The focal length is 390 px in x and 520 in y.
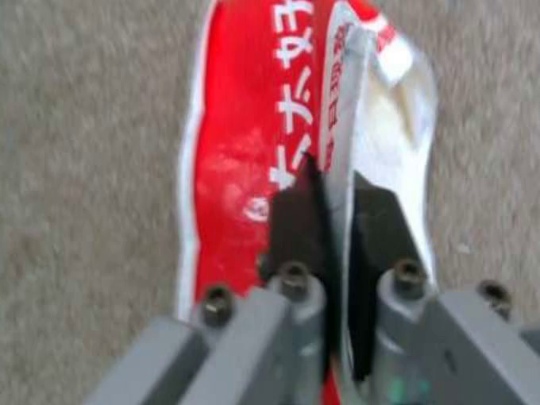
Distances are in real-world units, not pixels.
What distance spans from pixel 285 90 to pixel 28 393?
12.6cm

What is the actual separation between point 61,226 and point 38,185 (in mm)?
17

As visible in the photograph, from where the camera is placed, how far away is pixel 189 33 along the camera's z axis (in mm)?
174

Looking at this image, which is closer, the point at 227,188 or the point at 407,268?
the point at 407,268

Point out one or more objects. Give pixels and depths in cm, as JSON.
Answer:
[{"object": "red-white snack packet", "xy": [252, 136], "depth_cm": 14.6}]

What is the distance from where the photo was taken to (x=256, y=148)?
0.14 m

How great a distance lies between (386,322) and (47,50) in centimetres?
16.9

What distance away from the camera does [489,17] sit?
16.8 centimetres

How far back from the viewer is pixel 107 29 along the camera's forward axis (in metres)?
0.18

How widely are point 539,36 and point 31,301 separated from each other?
9.04 inches

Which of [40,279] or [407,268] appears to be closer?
[407,268]

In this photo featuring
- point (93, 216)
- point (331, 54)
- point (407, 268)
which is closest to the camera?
point (407, 268)

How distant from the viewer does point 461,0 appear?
17.1cm

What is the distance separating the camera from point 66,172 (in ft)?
0.54

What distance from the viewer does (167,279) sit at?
0.15m

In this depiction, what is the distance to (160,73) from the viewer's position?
0.17m

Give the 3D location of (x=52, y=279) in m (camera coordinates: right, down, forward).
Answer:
(-0.084, 0.022, 0.156)

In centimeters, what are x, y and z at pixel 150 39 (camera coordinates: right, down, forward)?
(-5.3, -5.5, 17.4)
